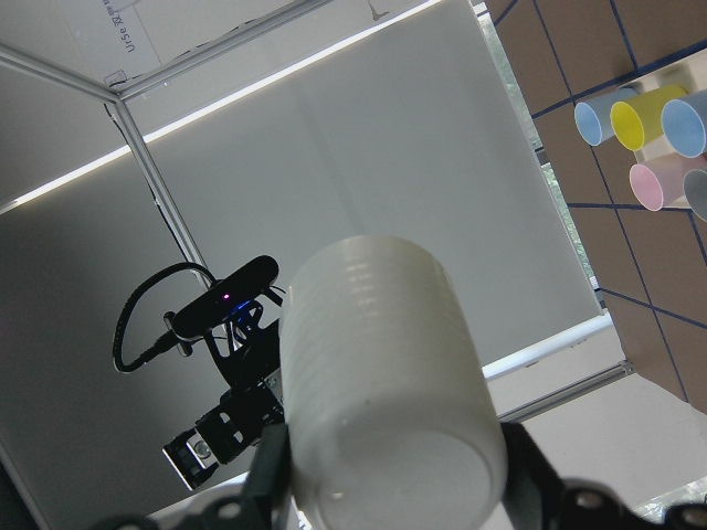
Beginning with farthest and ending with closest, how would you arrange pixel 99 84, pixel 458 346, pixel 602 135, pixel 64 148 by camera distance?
pixel 64 148
pixel 99 84
pixel 602 135
pixel 458 346

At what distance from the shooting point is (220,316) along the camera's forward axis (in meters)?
0.387

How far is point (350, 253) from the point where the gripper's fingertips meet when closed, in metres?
0.065

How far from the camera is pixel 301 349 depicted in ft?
0.511

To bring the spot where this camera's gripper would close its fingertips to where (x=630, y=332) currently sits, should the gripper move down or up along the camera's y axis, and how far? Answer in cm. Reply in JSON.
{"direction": "down", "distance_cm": 11.0}

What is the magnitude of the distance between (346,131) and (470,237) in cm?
72.7

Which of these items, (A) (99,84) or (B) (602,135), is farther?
(A) (99,84)

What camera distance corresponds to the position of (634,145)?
0.760 meters

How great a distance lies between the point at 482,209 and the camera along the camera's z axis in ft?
7.550

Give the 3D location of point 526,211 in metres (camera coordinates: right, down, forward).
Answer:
(0.762, -0.240, 2.299)

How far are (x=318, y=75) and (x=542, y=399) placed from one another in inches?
62.77

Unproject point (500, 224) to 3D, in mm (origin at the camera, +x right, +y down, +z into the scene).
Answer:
(652, -182, 2310)

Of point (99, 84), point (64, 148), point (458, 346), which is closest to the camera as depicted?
point (458, 346)

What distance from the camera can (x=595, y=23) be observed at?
0.846 meters

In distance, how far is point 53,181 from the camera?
7.259 feet

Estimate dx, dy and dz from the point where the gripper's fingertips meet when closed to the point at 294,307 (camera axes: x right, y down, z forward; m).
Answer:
(-0.033, -0.043, 0.016)

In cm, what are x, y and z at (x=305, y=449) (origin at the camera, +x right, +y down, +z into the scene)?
(-1.3, 4.7, 13.2)

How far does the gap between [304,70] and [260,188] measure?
545 millimetres

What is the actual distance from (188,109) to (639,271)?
6.230 feet

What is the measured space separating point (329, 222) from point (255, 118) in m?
0.556

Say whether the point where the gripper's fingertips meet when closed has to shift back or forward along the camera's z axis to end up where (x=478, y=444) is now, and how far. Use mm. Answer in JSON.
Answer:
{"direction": "back", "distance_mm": 33}

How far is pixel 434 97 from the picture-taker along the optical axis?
2.233 metres

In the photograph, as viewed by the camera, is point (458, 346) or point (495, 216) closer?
point (458, 346)

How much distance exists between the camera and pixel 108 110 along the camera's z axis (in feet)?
4.029

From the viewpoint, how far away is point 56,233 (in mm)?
2247

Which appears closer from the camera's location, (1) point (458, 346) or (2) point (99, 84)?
(1) point (458, 346)

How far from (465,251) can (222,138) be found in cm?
119.3
